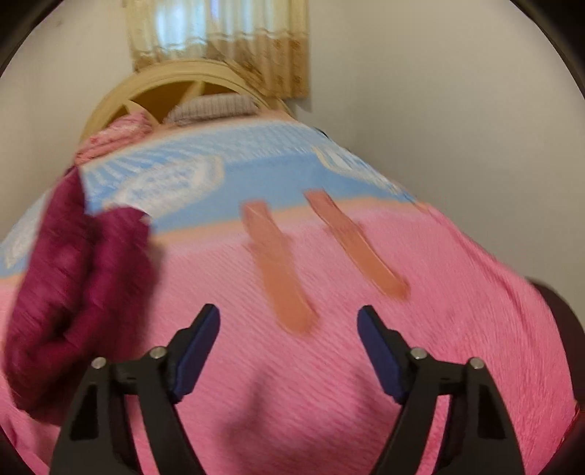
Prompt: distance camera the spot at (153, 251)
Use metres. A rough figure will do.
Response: 0.30m

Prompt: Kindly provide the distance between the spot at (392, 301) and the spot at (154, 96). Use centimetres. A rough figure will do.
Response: 193cm

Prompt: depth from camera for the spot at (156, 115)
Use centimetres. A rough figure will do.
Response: 130cm

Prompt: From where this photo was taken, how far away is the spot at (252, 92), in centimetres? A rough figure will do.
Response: 139cm

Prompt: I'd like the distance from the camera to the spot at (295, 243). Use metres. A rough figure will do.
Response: 0.31m

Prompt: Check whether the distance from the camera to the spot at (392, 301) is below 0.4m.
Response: yes

